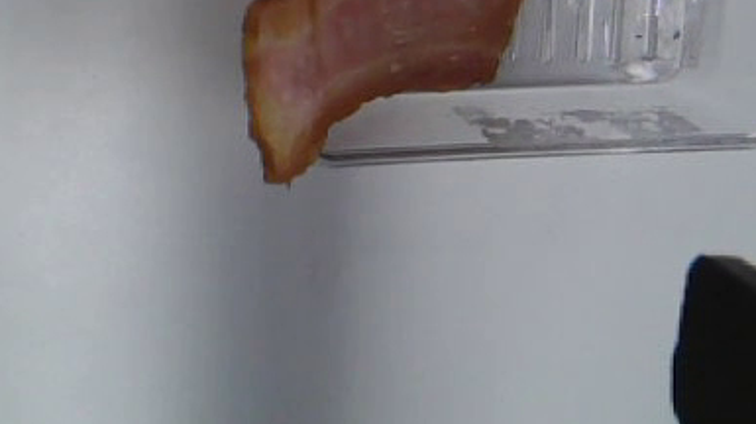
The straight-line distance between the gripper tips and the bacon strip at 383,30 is 162 mm.
